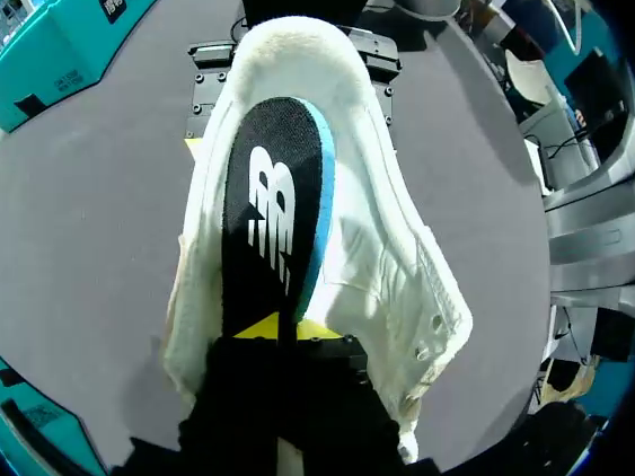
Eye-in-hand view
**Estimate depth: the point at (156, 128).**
158 mm.

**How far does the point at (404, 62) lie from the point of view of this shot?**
219 mm.

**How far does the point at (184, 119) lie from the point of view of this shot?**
164 mm.

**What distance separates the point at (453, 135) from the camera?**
212 mm.

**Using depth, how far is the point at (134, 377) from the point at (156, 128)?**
216 mm.

